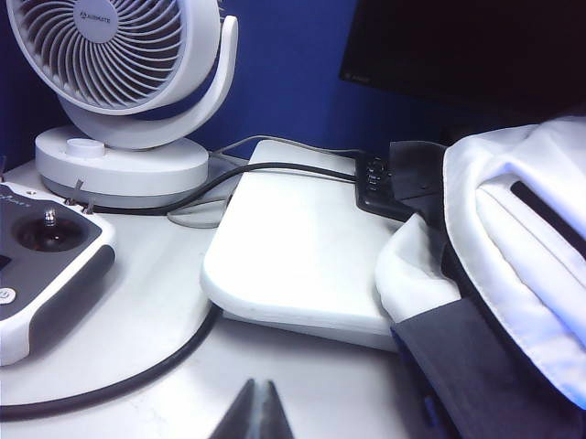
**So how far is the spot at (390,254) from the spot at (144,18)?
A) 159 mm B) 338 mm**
B)

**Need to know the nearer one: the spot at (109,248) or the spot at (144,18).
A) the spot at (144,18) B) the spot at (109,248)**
B)

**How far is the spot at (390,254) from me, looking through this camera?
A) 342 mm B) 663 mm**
A)

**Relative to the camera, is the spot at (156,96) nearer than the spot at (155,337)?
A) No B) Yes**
A)

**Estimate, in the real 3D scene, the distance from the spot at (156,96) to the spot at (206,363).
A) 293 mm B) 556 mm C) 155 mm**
A)

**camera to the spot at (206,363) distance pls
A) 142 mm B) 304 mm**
B)

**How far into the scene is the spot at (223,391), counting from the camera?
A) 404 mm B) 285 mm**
B)

